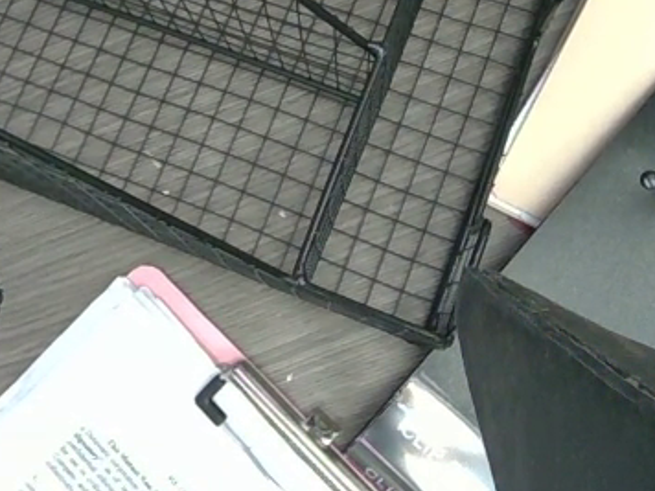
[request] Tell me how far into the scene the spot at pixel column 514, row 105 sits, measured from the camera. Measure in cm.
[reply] 37
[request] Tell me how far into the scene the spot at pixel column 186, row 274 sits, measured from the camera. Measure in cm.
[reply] 36
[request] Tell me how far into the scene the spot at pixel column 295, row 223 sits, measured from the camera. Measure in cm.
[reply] 37
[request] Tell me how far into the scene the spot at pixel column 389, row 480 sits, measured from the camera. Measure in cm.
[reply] 34
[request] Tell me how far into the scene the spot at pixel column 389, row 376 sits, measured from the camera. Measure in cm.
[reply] 35
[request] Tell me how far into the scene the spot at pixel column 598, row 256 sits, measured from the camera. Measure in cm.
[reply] 35
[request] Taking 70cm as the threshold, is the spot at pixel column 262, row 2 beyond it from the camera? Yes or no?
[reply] No.
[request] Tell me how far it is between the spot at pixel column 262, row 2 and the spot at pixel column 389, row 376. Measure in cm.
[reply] 19
